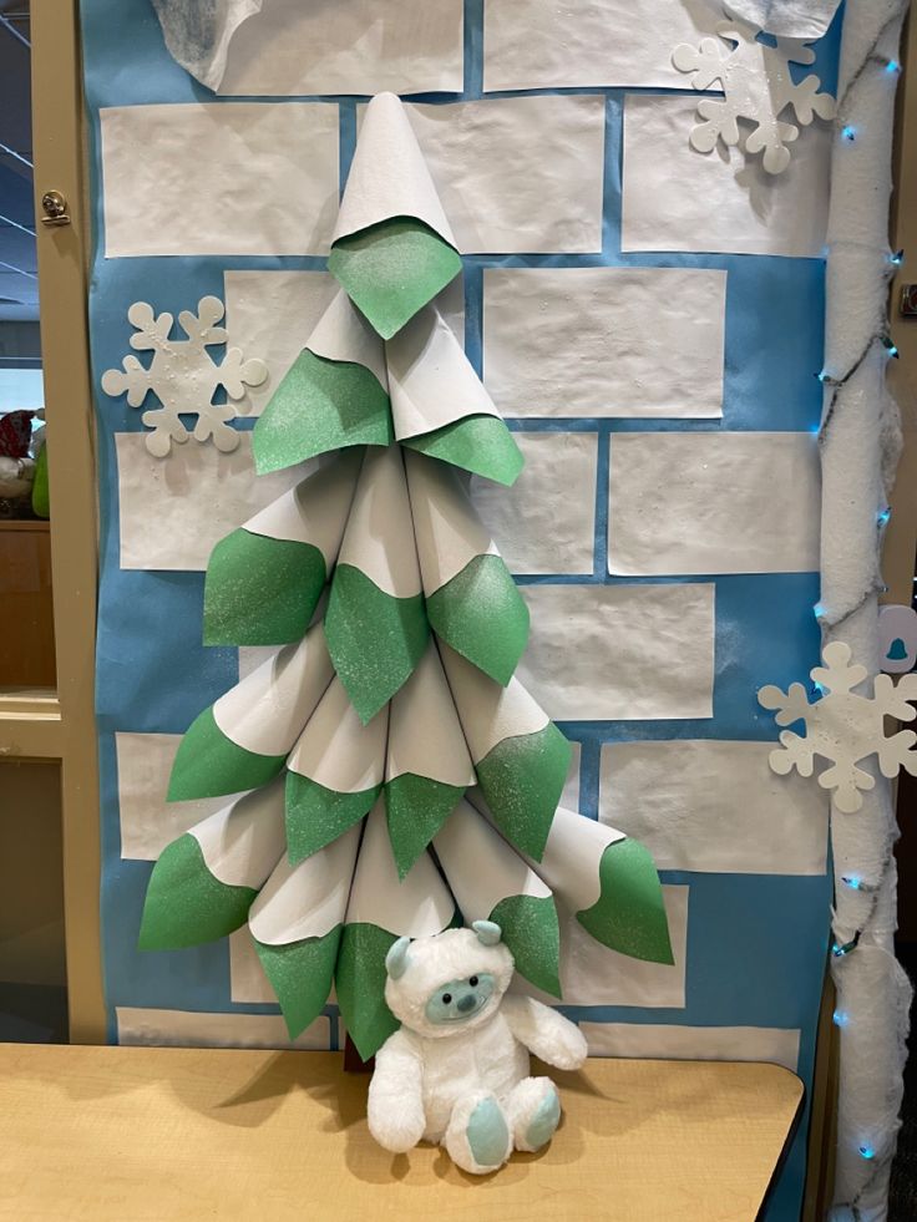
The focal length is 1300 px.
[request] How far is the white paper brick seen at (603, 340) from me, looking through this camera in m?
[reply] 1.76 metres
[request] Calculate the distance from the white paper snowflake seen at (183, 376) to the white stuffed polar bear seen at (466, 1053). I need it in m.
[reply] 0.98 metres
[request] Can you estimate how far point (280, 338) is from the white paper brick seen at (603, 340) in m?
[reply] 0.44 metres
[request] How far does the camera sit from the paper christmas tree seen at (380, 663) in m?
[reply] 1.64 metres
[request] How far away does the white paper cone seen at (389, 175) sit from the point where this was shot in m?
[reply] 1.63 metres
